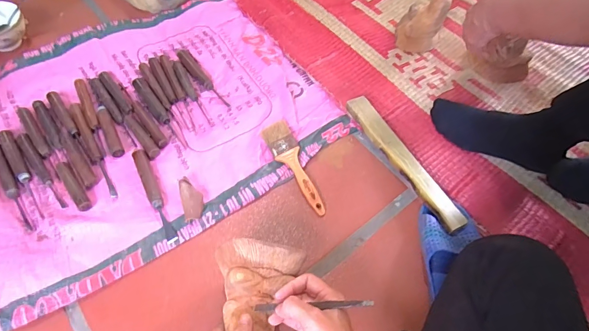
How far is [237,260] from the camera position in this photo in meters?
0.43

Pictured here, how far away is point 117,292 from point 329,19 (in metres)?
0.67

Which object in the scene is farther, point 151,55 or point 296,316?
point 151,55

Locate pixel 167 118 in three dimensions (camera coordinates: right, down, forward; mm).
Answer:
(-228, -84, 649)

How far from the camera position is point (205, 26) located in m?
0.77

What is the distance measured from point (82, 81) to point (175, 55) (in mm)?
177

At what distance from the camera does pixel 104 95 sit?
0.67 metres

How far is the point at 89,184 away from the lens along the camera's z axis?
57.6 centimetres

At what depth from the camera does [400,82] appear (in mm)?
718

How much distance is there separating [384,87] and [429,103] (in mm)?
92

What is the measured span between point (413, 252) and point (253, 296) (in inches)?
10.00

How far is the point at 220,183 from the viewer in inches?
23.40

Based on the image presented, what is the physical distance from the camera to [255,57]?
0.72m

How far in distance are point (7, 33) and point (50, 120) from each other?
0.22 meters

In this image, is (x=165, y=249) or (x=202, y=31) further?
(x=202, y=31)

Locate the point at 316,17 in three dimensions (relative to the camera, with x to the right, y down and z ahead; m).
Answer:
(0.049, -0.331, 0.809)

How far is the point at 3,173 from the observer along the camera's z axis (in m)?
0.57

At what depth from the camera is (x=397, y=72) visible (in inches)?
28.64

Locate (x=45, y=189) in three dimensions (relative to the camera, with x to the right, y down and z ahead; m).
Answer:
(-0.395, 0.038, 0.574)

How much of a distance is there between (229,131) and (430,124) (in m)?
0.37

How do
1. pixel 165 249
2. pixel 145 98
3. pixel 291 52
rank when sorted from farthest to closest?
pixel 291 52
pixel 145 98
pixel 165 249

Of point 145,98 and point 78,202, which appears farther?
point 145,98

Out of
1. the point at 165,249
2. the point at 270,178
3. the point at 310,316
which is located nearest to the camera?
the point at 310,316
